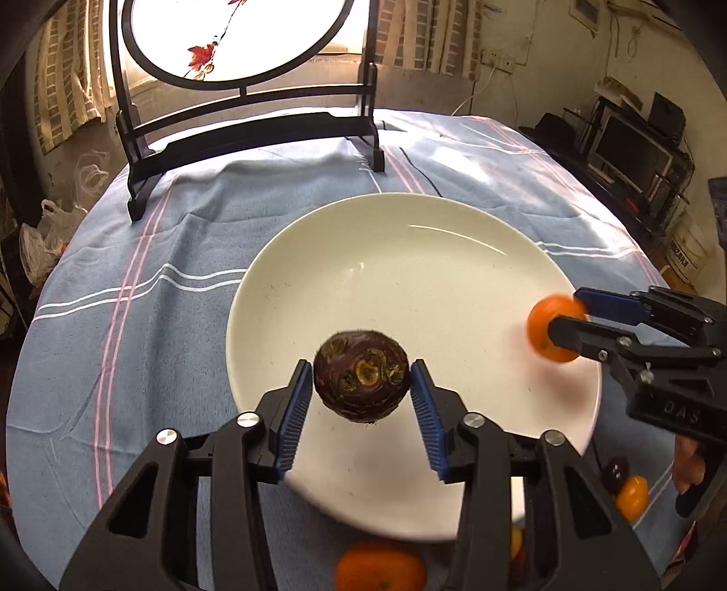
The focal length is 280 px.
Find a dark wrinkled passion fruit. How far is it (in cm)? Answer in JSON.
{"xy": [359, 368], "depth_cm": 10.4}
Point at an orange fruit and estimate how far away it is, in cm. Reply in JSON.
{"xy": [559, 304], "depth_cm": 13.7}
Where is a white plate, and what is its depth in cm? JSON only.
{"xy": [435, 273], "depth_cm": 22.0}
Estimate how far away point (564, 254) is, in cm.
26.8
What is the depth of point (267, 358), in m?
0.156
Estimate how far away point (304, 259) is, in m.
0.203
